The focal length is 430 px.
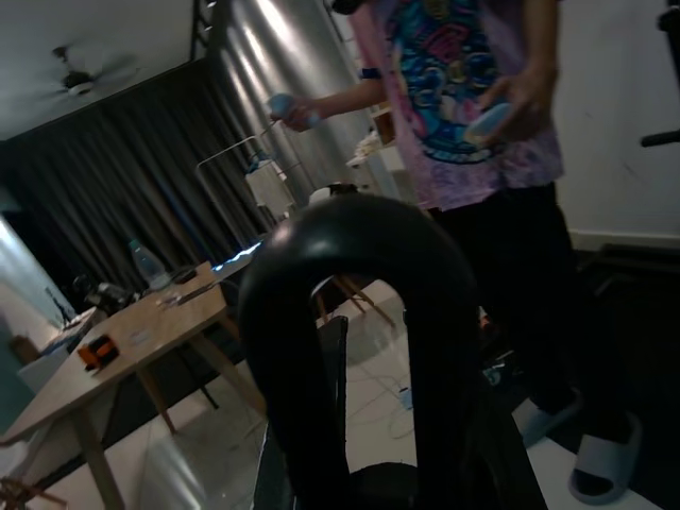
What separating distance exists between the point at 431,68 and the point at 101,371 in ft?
4.114

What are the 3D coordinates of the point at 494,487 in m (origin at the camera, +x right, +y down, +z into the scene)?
(0.023, 0.036, 0.065)

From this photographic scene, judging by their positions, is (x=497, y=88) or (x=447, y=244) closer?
(x=447, y=244)

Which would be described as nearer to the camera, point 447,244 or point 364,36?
point 447,244

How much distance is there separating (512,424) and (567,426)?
4.301ft

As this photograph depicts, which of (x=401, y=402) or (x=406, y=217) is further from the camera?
(x=401, y=402)

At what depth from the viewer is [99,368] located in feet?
4.335

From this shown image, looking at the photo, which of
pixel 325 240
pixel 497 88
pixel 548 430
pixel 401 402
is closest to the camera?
pixel 325 240

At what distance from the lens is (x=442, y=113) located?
801 mm

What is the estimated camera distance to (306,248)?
5.7 cm

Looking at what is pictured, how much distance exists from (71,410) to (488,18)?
140.7 cm

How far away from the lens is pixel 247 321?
6.1 cm

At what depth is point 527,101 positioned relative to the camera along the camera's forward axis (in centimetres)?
65.9

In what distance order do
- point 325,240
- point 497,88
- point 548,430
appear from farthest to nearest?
point 548,430
point 497,88
point 325,240

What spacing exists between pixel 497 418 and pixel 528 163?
0.818 metres

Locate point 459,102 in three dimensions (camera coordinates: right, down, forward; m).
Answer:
(0.213, -0.264, 0.775)

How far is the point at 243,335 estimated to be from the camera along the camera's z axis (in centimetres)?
6.3

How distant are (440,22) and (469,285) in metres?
0.792

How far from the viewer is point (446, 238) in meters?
0.062

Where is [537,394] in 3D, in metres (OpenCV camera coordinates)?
(0.527, 0.393, 1.155)

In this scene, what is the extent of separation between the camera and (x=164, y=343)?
124.4 centimetres

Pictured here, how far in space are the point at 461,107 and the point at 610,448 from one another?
34.38 inches

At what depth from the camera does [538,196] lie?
83.4cm
